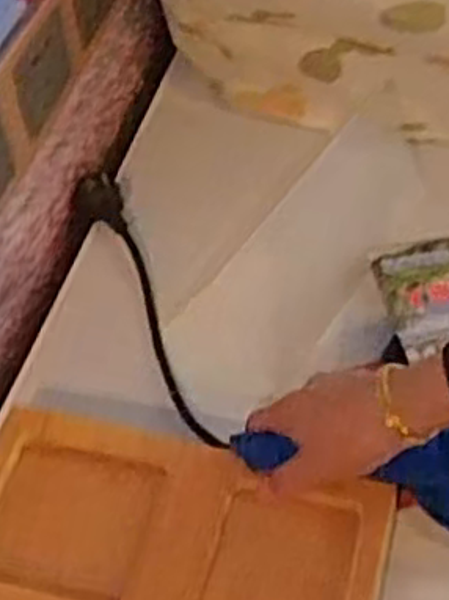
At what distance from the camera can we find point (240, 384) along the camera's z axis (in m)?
0.65

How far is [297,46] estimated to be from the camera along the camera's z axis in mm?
735

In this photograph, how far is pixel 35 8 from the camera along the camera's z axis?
58.9 centimetres

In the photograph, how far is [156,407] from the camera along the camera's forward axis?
2.135 ft

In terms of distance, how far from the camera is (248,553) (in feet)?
1.86

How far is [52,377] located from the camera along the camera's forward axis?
663mm

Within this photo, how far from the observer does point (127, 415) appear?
2.139ft

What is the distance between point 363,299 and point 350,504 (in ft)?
0.54

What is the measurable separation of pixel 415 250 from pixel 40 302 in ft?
0.87

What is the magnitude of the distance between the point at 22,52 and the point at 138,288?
7.55 inches

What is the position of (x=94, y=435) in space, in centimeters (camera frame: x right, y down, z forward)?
(-7.3, 7.6, 60.8)

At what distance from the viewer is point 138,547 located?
57.5 cm

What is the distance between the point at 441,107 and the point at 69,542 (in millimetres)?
401

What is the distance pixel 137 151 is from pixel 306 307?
0.18m

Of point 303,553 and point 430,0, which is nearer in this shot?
point 303,553

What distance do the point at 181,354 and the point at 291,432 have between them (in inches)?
4.86

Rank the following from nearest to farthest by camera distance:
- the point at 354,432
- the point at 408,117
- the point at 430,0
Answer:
the point at 354,432 → the point at 430,0 → the point at 408,117

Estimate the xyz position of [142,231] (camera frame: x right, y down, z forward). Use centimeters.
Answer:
(-5.9, -5.1, 73.3)

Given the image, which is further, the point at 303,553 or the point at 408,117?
the point at 408,117

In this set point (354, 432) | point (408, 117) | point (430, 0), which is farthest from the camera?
point (408, 117)

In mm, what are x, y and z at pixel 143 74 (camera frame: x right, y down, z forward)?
(-67, -186, 809)

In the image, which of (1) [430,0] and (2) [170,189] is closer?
(1) [430,0]

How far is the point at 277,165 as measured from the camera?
761mm
